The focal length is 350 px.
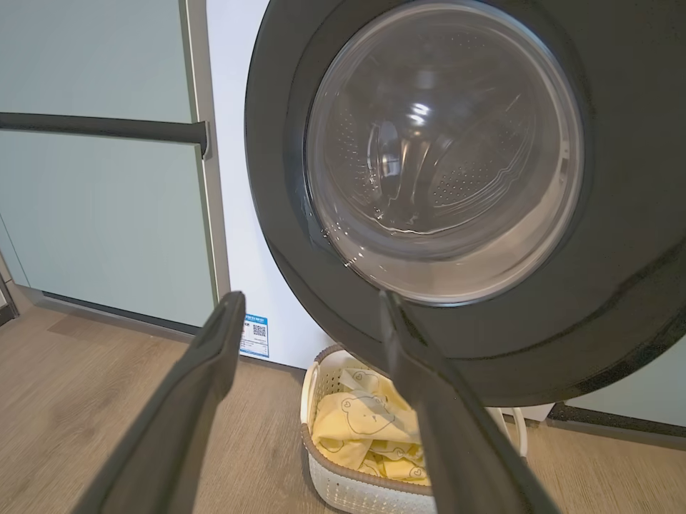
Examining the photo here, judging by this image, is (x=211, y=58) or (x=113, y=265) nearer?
(x=211, y=58)

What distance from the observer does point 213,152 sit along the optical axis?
55.9 cm

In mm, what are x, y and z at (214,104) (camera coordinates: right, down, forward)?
(-190, -229, 511)

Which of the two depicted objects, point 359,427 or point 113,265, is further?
point 113,265

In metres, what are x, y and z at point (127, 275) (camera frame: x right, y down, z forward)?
(-0.461, 0.038, 0.710)

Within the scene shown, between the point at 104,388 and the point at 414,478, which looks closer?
the point at 414,478

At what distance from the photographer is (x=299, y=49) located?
0.428 m

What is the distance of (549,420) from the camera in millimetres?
698

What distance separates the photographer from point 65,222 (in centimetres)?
68.0

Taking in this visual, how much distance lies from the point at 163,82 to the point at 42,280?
64.5 cm

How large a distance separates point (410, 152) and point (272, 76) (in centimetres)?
21.1

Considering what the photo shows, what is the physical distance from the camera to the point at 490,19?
1.310 feet

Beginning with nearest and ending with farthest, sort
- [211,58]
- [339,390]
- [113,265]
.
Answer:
[211,58]
[339,390]
[113,265]

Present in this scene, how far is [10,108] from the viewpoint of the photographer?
579 millimetres

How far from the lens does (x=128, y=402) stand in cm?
65.5

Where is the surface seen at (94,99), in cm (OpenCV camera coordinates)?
(-40.6, -26.1, 53.9)

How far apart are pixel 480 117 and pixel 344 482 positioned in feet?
1.657

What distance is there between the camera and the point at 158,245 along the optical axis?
653 millimetres

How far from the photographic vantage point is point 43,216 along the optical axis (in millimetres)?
688

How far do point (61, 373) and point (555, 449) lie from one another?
103.4 cm

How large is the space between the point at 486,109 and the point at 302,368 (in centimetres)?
57.2

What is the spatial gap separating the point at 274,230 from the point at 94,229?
424mm

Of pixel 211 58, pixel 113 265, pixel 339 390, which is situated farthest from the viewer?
pixel 113 265
